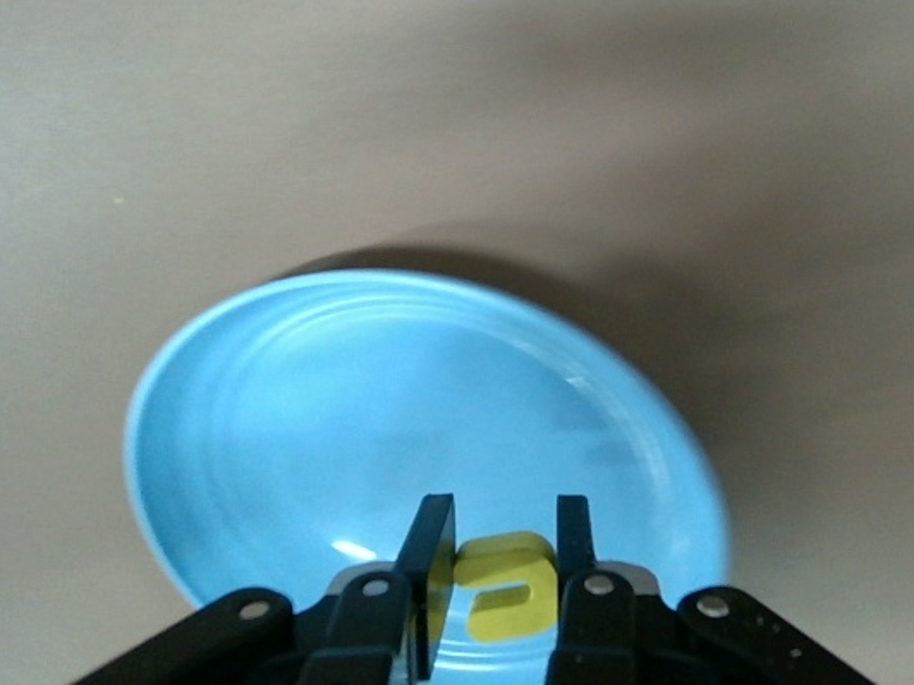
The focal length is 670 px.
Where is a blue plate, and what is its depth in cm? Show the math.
Position in the image: (323, 400)
Opposite edges: (125, 443), (689, 432)
Size in the image = sqrt((689 - 125)^2 + (443 - 432)^2) = 564 px
True size ≈ 17.4 cm
Depth = focal length * true size / size in the image = 670 * 17.4 / 564 = 20.7 cm
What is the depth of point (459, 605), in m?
0.243
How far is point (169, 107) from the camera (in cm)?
18.7
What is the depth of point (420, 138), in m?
0.181
